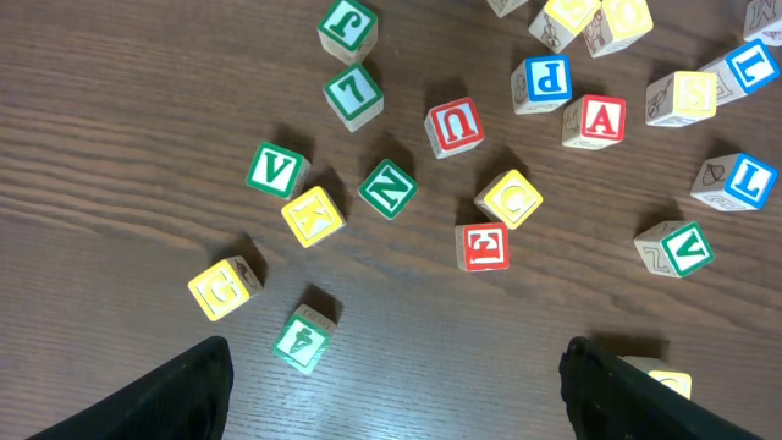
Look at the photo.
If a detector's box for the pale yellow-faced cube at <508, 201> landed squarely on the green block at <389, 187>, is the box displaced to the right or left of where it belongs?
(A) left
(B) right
(A) left
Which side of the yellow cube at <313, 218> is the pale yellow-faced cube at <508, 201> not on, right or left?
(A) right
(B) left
(B) left
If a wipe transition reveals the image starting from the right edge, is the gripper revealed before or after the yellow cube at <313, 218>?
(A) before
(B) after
(A) before
